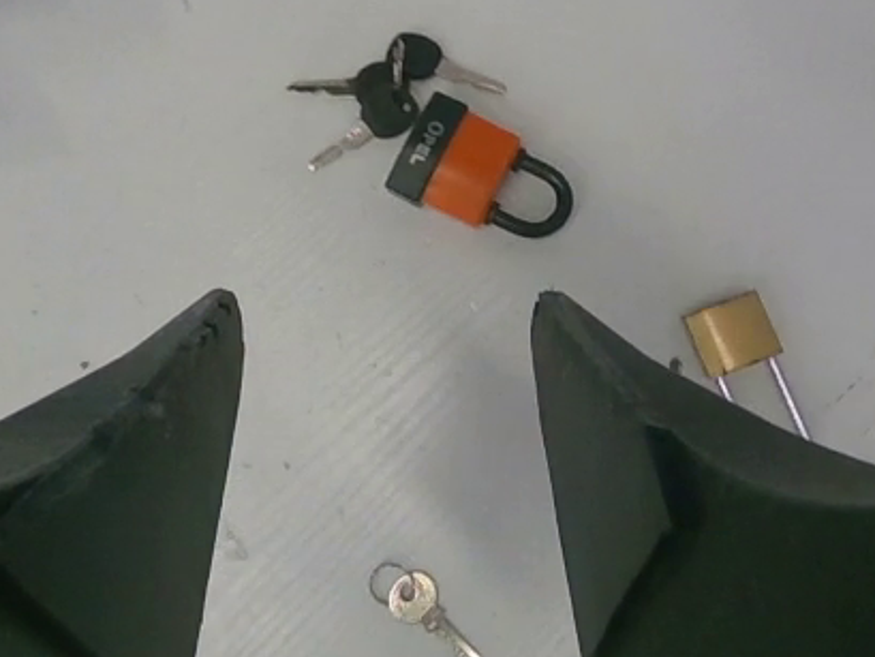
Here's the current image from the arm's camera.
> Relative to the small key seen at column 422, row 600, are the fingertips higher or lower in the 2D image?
higher
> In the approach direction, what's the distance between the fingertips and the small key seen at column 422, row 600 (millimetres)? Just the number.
7
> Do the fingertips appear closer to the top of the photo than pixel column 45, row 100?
no
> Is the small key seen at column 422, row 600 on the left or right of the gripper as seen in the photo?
right
